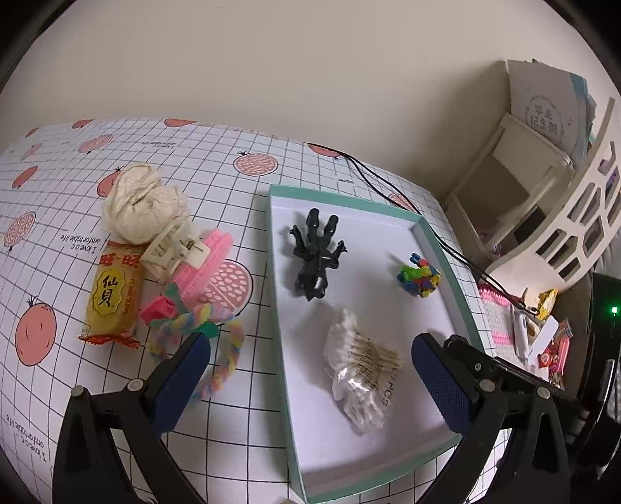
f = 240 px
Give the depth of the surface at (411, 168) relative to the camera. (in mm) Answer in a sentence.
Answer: Relative to the camera, the surface at (411, 168) sits at a depth of 492 mm.
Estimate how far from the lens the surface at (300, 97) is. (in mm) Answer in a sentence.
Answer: The surface at (300, 97) lies at roughly 374 mm from the camera.
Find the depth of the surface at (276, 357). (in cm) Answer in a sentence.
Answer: From the lens, the surface at (276, 357) is about 16.7 cm away.
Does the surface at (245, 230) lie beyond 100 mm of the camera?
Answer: Yes.
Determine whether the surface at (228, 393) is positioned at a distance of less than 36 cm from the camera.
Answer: Yes.
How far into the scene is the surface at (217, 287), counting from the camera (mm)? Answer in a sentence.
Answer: From the viewpoint of this photo, the surface at (217, 287) is 195 mm away.
